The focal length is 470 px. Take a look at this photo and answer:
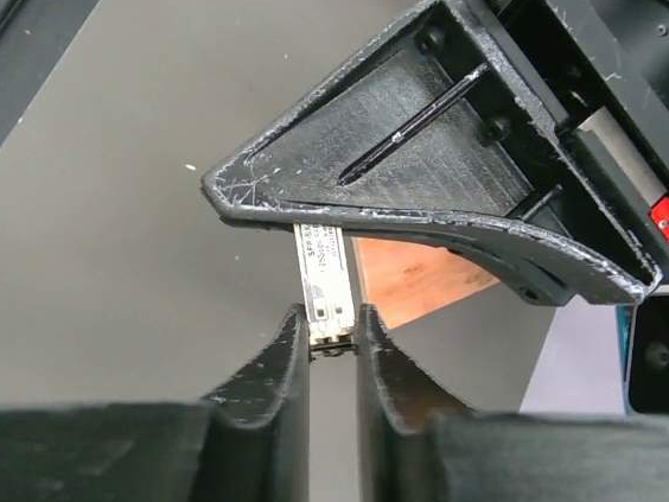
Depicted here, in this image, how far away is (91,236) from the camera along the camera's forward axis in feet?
1.212

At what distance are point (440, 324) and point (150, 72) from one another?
1.377 ft

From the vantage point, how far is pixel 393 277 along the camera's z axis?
52.1cm

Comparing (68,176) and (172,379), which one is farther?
(172,379)

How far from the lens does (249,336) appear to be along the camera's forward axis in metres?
0.445

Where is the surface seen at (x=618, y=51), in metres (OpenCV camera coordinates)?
(0.073, -0.051, 0.117)

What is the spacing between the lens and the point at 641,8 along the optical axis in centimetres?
13.7

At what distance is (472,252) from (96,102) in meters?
0.333

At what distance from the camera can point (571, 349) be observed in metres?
0.689

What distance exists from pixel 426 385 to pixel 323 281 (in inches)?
1.87

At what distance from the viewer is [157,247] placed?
39.6 centimetres

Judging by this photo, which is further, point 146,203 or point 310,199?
point 146,203

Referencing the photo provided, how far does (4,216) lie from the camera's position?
0.339 m

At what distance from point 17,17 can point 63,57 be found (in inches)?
1.42

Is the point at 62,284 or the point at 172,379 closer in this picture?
the point at 62,284

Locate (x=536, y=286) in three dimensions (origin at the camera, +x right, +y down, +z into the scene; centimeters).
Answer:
(7.0, 1.2, 15.8)

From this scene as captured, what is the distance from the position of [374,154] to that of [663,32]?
9.5 centimetres

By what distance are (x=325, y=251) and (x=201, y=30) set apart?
0.351m

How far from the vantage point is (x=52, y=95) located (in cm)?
35.0

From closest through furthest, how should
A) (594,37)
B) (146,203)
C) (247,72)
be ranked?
(594,37) < (146,203) < (247,72)

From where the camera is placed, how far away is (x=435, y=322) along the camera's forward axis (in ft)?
1.885

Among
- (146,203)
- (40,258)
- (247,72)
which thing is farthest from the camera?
(247,72)

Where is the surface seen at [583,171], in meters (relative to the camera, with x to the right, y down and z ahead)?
(0.066, -0.021, 0.121)
